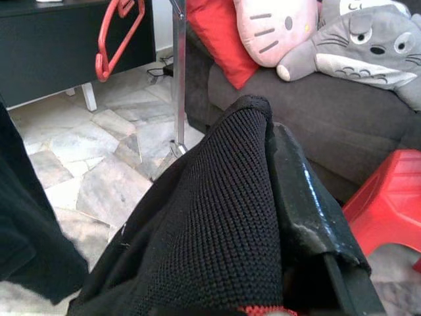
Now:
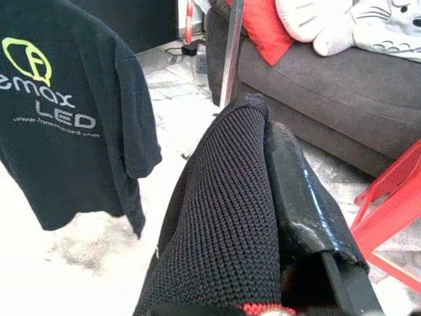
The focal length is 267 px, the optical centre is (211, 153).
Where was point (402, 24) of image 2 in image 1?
[361, 51]
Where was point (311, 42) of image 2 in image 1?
[274, 67]
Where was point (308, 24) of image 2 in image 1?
[270, 50]
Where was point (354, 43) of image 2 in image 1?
[316, 68]
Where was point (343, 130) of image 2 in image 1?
[308, 154]
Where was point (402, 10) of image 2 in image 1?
[360, 38]
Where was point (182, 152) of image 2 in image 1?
[151, 176]
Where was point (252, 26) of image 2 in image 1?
[217, 50]
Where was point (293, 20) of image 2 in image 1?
[255, 46]
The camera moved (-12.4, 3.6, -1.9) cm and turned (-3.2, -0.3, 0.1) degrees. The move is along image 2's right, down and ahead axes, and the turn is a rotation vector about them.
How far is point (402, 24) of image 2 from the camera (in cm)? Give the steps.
Match in image 1: (361, 51)
Lens distortion: small
Corrected for the turn = (361, 51) rotated by (3.2, 0.3, -0.1) degrees = (366, 33)
Shift in x = 366 - 402 = -36 px
Pixels from centre = 366 - 211 = 155 px
Depth = (focal length * move right - pixels from centre * move ahead) / shift = (267 * (-12.4) - 155 * (-1.9)) / (-36) = (-3310.8 - (-294.5)) / (-36) = -3016.3 / (-36) = 83.8 cm
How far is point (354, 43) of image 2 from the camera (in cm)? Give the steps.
Match in image 1: (316, 68)
Lens distortion: small
Corrected for the turn = (316, 68) rotated by (3.2, 0.3, -0.1) degrees = (320, 51)
Shift in x = 320 - 354 = -34 px
Pixels from centre = 320 - 211 = 109 px
Depth = (focal length * move right - pixels from centre * move ahead) / shift = (267 * (-12.4) - 109 * (-1.9)) / (-34) = (-3310.8 - (-207.1)) / (-34) = -3103.7 / (-34) = 91.3 cm
